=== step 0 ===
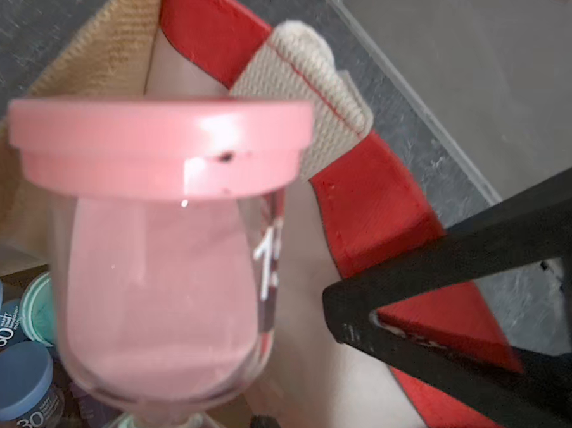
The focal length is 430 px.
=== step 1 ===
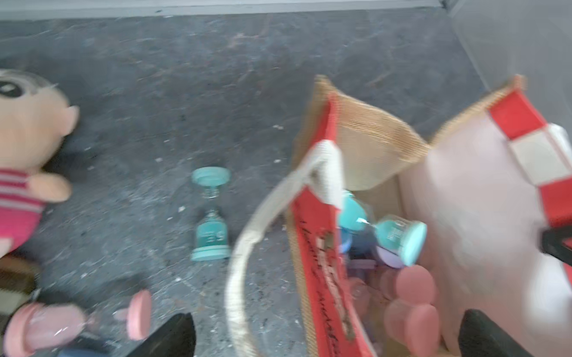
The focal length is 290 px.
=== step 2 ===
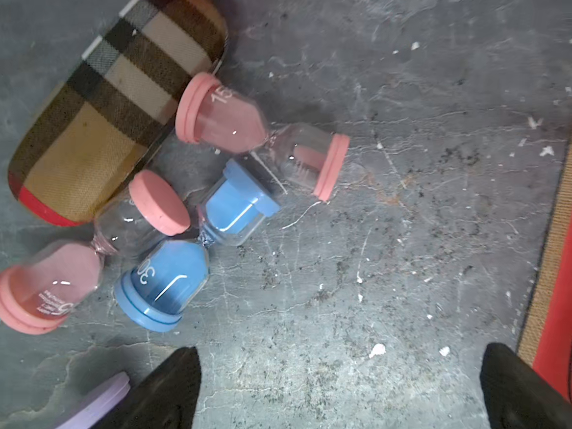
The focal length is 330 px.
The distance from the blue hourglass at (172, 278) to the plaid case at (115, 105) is 0.103m.
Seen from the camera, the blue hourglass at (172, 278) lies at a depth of 0.220m.
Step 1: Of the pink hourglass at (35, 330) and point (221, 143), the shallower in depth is the pink hourglass at (35, 330).
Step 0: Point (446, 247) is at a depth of 0.114m.
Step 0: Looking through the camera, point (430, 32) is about 0.553m away.
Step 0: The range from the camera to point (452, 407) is 0.133m.
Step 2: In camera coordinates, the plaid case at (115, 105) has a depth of 0.210m.
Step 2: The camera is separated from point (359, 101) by 0.238m.
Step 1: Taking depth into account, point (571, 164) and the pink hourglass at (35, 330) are 0.467m apart.
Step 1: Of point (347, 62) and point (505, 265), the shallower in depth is point (505, 265).
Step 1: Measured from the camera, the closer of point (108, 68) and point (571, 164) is point (571, 164).
